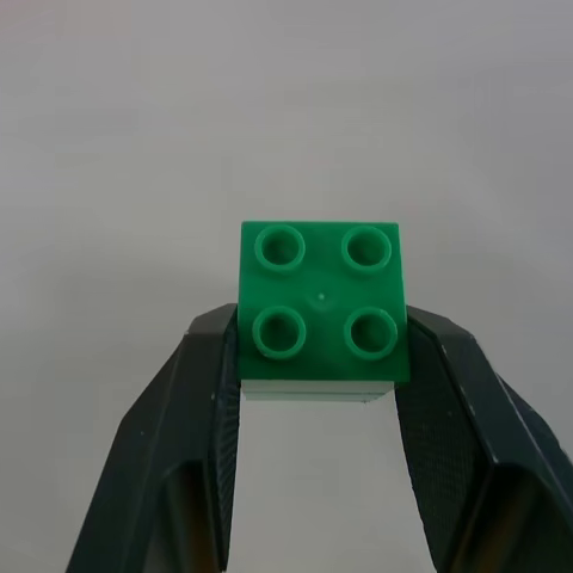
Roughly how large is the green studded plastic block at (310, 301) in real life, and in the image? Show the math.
Real span ~ 3.1 cm
Edge pixels: (239, 300), (404, 303)
Apparent span = sqrt((404 - 239)**2 + (303 - 300)**2) = 165 px
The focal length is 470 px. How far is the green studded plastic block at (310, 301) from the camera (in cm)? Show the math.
Depth = focal length * real span / apparent span = 470 * 3.1 / 165 = 8.8 cm
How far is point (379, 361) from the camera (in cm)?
8.4
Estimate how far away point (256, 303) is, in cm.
8.9
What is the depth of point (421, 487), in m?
0.077
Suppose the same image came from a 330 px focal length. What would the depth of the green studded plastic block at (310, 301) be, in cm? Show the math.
Depth = focal length * real span / apparent span = 330 * 3.1 / 165 = 6.2 cm
